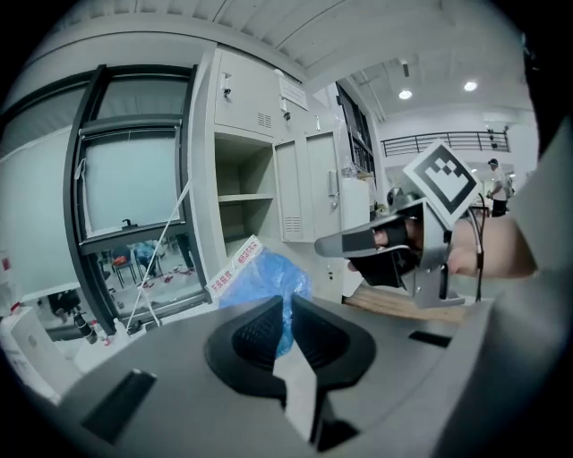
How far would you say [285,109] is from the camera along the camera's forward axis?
53.3 cm

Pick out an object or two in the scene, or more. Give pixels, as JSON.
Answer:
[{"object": "blue bag", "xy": [260, 284]}]

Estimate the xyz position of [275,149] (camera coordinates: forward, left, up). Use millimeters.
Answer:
(519, 45, 334)

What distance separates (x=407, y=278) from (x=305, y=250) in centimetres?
58.7

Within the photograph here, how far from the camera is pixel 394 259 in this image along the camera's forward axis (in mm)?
142

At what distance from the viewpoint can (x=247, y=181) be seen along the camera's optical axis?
2.486ft

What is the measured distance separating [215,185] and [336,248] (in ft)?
1.291

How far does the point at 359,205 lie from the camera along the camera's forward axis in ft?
3.214

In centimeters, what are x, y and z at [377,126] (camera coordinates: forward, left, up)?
(396.4, -360.0, 405.9)

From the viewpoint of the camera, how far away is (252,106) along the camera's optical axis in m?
0.429

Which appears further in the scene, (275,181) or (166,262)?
(166,262)

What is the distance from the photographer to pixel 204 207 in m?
0.432

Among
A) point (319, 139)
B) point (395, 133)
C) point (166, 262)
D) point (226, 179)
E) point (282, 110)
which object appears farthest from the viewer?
point (395, 133)

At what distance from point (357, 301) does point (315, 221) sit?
3.412 ft

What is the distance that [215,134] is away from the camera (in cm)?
36.7

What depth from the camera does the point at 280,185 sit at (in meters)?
0.551

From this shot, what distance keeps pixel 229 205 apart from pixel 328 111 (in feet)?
3.311

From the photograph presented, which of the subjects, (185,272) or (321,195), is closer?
(321,195)
